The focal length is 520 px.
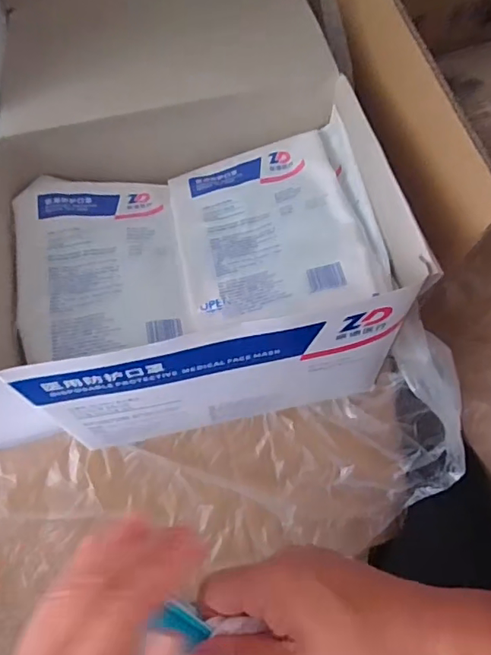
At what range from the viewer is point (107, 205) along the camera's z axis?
1.344 feet

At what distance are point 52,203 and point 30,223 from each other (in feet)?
0.087

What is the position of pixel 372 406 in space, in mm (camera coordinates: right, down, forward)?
(119, 74, 487)

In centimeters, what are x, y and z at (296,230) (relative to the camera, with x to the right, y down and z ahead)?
(3.7, -7.2, 38.2)

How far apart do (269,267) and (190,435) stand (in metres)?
0.184

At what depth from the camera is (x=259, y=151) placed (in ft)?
1.394

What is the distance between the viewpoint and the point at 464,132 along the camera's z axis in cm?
32.8

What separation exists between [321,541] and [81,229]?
36.7 centimetres

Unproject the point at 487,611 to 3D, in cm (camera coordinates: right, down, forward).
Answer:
(10.9, 12.7, 23.2)

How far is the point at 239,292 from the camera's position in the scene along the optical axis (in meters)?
0.361

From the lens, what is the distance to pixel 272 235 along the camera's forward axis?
38.6 cm

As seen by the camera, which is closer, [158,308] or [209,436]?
[158,308]

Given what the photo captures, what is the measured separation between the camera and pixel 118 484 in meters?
0.463

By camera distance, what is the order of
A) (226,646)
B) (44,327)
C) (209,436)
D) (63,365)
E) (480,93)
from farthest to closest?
(480,93) → (209,436) → (44,327) → (63,365) → (226,646)

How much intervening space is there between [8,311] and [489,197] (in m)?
0.317

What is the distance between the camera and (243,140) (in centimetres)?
43.1

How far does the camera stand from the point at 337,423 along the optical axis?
18.50 inches

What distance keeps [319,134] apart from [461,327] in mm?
291

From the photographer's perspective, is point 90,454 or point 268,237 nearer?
point 268,237

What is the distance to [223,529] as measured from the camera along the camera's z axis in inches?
19.43

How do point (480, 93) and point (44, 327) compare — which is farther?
point (480, 93)

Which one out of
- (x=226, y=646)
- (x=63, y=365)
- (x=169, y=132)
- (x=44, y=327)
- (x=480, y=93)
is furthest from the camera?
(x=480, y=93)

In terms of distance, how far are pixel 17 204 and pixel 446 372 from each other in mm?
384
